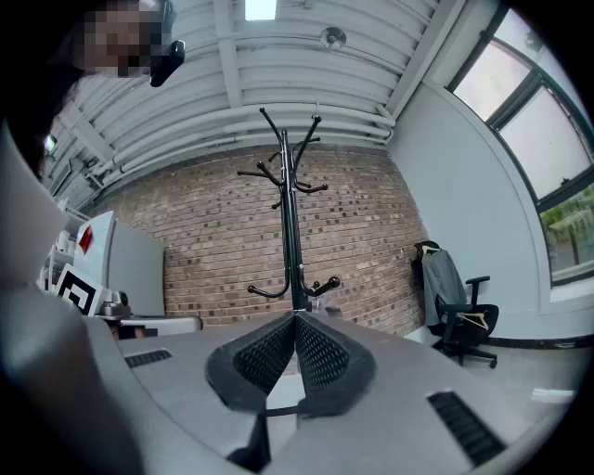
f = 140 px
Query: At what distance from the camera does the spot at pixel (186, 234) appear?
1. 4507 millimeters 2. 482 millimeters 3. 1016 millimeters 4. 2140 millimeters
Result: 3. 1016 millimeters
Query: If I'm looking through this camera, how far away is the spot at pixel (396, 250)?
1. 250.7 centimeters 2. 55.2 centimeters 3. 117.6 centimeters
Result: 3. 117.6 centimeters
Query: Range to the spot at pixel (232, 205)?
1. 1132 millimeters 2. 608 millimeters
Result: 1. 1132 millimeters
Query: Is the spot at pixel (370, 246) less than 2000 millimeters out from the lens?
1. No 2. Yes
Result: 2. Yes
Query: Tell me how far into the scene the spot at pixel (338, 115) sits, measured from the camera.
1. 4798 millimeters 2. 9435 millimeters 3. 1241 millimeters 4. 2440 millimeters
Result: 3. 1241 millimeters
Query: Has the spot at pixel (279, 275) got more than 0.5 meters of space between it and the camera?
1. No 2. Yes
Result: 2. Yes
